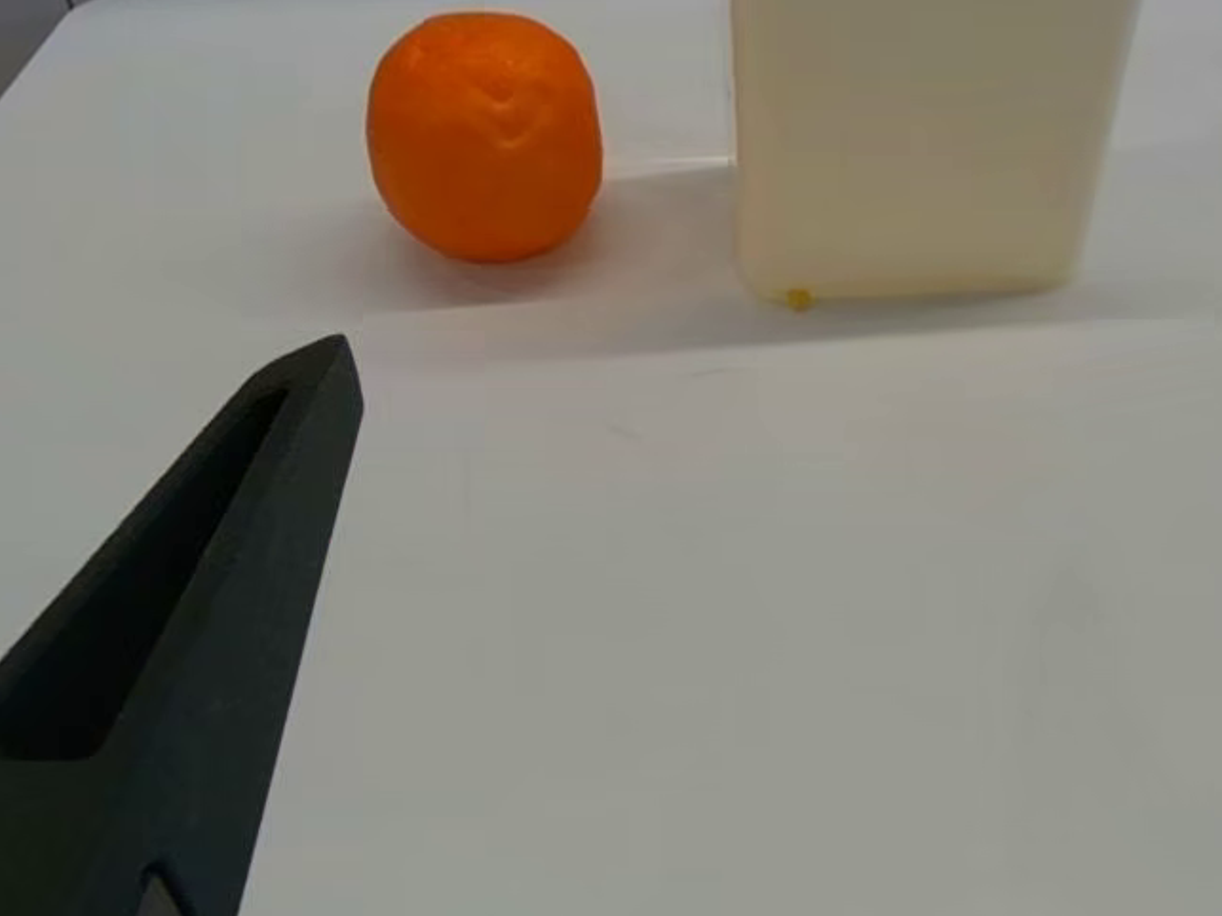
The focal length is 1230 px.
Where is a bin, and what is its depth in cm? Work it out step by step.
Location: (928, 56)
Endpoints: (731, 60), (1131, 34)
Size in pixels = √((1131 - 731)² + (60 - 34)²) = 401 px
Actual size ≈ 10.9 cm
Distance from the camera = focal length × actual size / size in pixels = 1230 × 10.9 / 401 = 33.4 cm
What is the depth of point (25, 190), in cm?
45.1
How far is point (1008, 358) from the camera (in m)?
0.363
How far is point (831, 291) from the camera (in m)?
0.385
